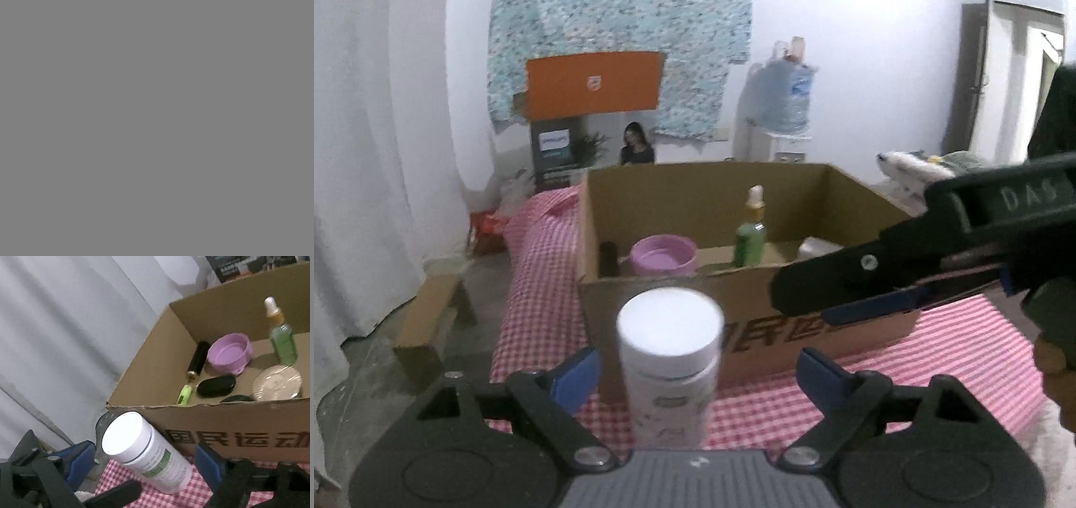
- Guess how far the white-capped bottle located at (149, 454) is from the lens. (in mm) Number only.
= 222
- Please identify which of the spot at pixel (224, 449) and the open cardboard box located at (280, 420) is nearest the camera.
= open cardboard box located at (280, 420)
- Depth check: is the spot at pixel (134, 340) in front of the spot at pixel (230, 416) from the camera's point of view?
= No
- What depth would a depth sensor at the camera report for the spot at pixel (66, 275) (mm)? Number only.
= 1193
